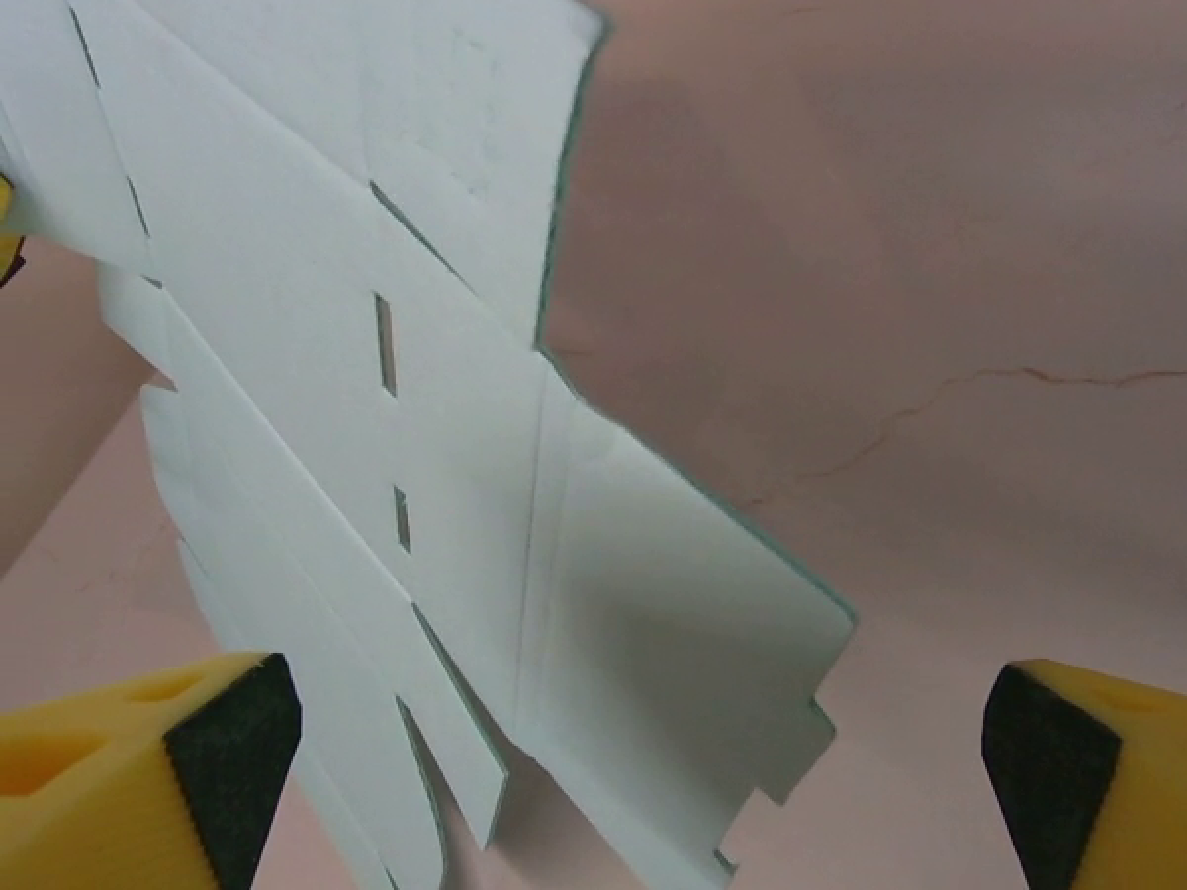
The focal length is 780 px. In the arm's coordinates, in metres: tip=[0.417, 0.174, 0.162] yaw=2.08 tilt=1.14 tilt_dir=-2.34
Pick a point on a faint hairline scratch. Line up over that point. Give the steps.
Faint hairline scratch: at (891, 424)
Spot straight below the gripper: (681, 710)
Offset right in the picture ~ 0.007 m
Offset up in the picture ~ 0.117 m
Picture right, in the arm's axes = (cos(yaw), sin(yaw)) = (cos(2.08), sin(2.08)) = (-0.487, 0.873)
Picture up, in the arm's axes = (-sin(yaw), cos(yaw)) = (-0.873, -0.487)
Move = offset right * picture right + offset up * picture up = 0.007 * (-0.487, 0.873) + 0.117 * (-0.873, -0.487) = (-0.106, -0.051) m
Target = tip + move = (0.417, 0.174) + (-0.106, -0.051) = (0.311, 0.123) m
Distance to move = sqrt((-0.106)**2 + (-0.051)**2) = 0.118 m
Lined up already (within 0.02 m)? 0.118 >= 0.02, so no
